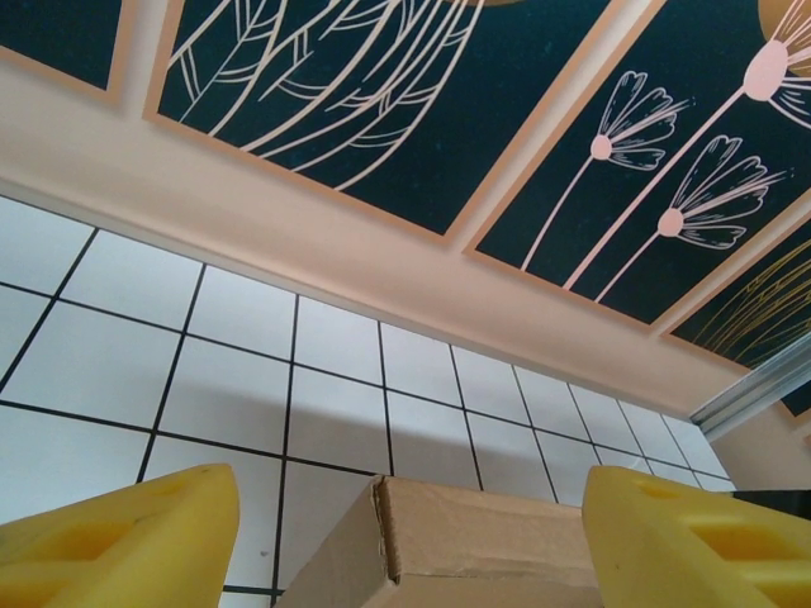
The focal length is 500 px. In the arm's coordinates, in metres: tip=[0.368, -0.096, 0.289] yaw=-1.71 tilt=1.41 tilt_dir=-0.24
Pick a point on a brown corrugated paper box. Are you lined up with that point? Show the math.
Brown corrugated paper box: pixel (415, 545)
Spot straight below the gripper: below the image
Error right in the image: about 0.069 m
Error up in the image: about 0.057 m
Image right, in the arm's axes = (cos(yaw), sin(yaw)) = (cos(-1.71), sin(-1.71)) = (-0.139, -0.990)
Image up, in the arm's axes = (-sin(yaw), cos(yaw)) = (0.990, -0.139)
Move = error right * image right + error up * image up = 0.069 * (-0.139, -0.990) + 0.057 * (0.990, -0.139) = (0.047, -0.076) m
New position = tip + move = (0.368, -0.096) + (0.047, -0.076) = (0.415, -0.172) m
Distance to move = sqrt(0.047^2 + (-0.076)^2) = 0.089 m
Lined up (within 0.02 m)? 0.089 >= 0.02, so no
